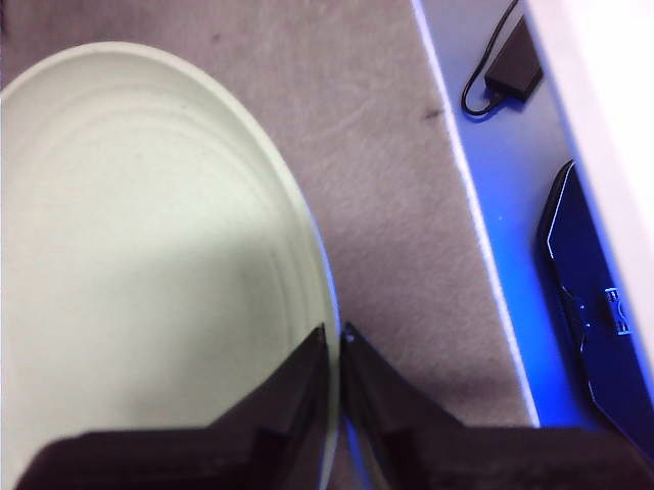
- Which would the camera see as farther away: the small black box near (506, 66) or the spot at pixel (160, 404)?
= small black box near (506, 66)
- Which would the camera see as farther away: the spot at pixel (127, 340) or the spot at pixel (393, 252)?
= spot at pixel (393, 252)
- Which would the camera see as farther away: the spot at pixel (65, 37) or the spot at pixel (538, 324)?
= spot at pixel (538, 324)
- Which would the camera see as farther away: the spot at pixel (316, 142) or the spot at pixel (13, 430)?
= spot at pixel (316, 142)
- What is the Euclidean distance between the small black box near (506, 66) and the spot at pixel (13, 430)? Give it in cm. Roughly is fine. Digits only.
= 95
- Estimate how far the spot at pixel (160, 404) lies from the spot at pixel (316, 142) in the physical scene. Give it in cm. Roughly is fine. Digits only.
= 16
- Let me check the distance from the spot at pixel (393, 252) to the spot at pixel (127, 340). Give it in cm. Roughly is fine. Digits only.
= 13
